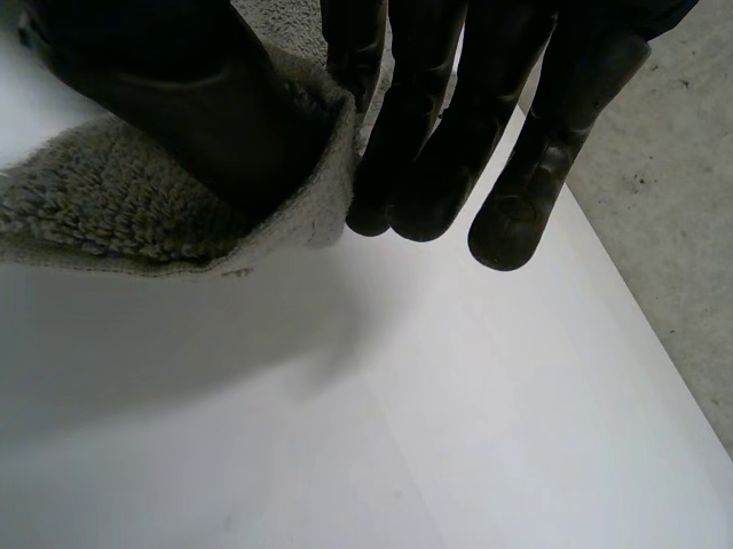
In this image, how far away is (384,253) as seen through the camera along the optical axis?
232 mm

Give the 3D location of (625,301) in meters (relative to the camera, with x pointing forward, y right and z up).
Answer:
(0.538, 0.316, -0.037)

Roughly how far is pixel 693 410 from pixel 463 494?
19.49 inches

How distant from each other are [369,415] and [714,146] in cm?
56.9

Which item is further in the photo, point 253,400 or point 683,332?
point 683,332

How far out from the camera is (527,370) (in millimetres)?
272

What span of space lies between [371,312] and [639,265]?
519 millimetres

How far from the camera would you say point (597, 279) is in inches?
19.53

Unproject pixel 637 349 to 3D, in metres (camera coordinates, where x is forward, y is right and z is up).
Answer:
(0.474, 0.291, -0.083)

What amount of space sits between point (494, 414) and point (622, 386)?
0.222 m

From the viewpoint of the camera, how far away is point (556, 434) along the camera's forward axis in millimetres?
259

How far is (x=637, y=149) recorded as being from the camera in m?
0.564

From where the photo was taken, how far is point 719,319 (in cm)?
53.9

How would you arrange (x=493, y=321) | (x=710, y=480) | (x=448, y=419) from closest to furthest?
(x=448, y=419), (x=493, y=321), (x=710, y=480)

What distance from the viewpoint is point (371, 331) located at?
0.198 meters

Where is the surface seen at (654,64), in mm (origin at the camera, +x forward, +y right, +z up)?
(540, 353, 250)

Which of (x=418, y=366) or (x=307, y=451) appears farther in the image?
(x=418, y=366)

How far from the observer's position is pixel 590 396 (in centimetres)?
32.0

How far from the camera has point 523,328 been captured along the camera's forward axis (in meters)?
0.296

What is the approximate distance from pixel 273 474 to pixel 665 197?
1.965ft

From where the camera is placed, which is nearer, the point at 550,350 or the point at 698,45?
the point at 550,350

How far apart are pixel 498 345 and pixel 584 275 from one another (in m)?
0.261

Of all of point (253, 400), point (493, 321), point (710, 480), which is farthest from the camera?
point (710, 480)
